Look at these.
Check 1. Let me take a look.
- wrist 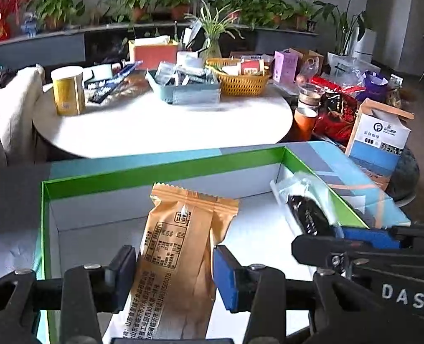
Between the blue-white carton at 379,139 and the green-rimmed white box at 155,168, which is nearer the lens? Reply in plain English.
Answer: Between the blue-white carton at 379,139 and the green-rimmed white box at 155,168, the nearer to the camera turns out to be the green-rimmed white box.
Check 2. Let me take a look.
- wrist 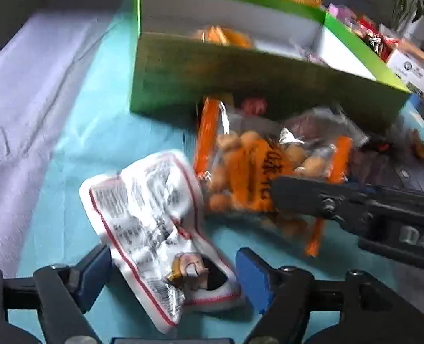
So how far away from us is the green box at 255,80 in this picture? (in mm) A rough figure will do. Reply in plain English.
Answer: The distance between the lens and the green box at 255,80 is 236 mm.
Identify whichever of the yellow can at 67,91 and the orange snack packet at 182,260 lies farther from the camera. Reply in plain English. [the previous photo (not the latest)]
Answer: Checking the yellow can at 67,91 against the orange snack packet at 182,260, the farther from the camera turns out to be the yellow can.
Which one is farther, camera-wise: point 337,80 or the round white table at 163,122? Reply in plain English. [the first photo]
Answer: Between point 337,80 and the round white table at 163,122, the greater distance from the camera belongs to point 337,80.
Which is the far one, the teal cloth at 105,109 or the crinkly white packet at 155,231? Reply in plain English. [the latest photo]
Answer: Of the teal cloth at 105,109 and the crinkly white packet at 155,231, the more remote from the camera is the teal cloth.
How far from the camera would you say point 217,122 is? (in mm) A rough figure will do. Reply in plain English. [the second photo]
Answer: Along the camera's viewing axis, point 217,122 is 186 mm out.
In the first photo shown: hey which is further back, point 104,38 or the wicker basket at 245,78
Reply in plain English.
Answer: Between the wicker basket at 245,78 and point 104,38, the one that lies farther from the camera is point 104,38.
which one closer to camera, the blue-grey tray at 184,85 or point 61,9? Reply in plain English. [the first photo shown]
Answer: Of the blue-grey tray at 184,85 and point 61,9, the shallower in depth is the blue-grey tray at 184,85.
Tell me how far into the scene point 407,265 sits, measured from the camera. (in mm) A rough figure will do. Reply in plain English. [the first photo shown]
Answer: From the lens, point 407,265 is about 99 mm away.
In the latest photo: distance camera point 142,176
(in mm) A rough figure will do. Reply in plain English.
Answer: Along the camera's viewing axis, point 142,176 is 168 mm out.
